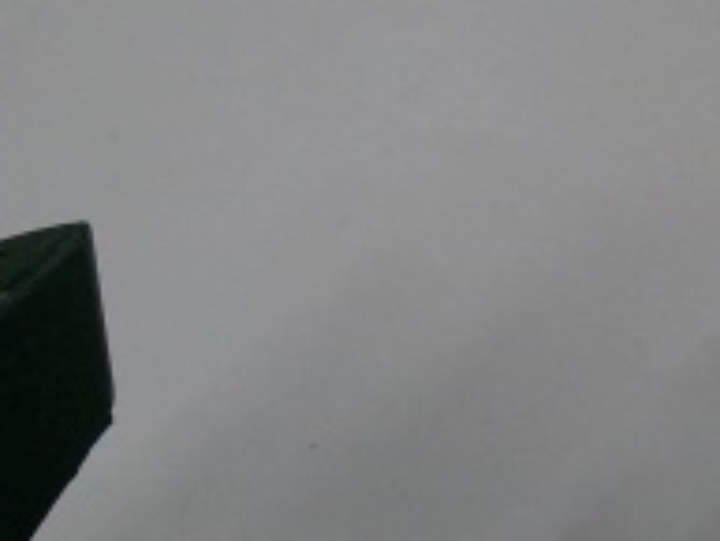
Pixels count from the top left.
**Any idea how far the surface at (624, 195) is from the surface at (210, 363), in centimeters?**
Approximately 10.0 cm.

**Camera distance of the surface at (643, 192), in centimeters?**
That's 18.2 cm.

**Depth to the surface at (147, 35), please. Answer in centimeters.**
The depth is 24.9 cm.

**If you measured straight from the surface at (147, 35) to the surface at (360, 337) with a ruler, what would you get, in centimeters?**
Around 13.1 cm.

**Distance of the surface at (113, 169) relative to the surface at (609, 304), in centimeters?**
~13.2 cm

**From where this photo was taken, how far away is the surface at (609, 304), in centimeters?**
Maybe 16.7 cm.

**Is the surface at (624, 195) located more distant from the camera compared to the surface at (113, 169)?**
No

**Depth estimate for the surface at (360, 337), please. Answer in centimeters.**
It's roughly 17.4 cm from the lens.

